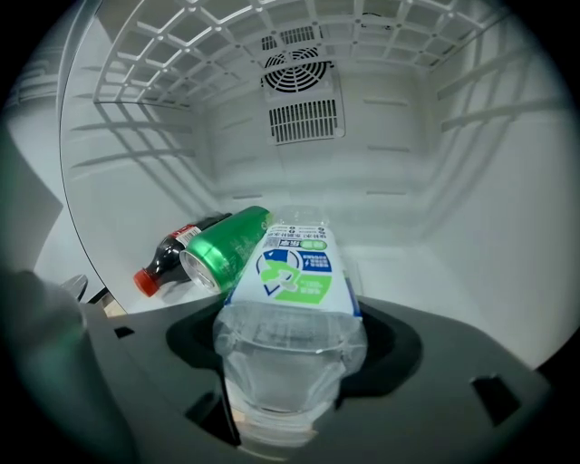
Measure the straight-line distance from pixel 381,237 to pixel 240,311. (in millimetres) Reply in plain English.
Answer:
Around 197 millimetres, point to point.
Depth of pixel 220,216 from the viewer? (in millimetres) Reply in plain English.
Answer:
Around 196 millimetres.
Pixel 363,184: less than 200 millimetres from camera? (yes/no)
Answer:
Yes
For pixel 244,222 and pixel 240,311, which is farther from the camera? Reply in plain English.
Answer:
Pixel 244,222 is further away.
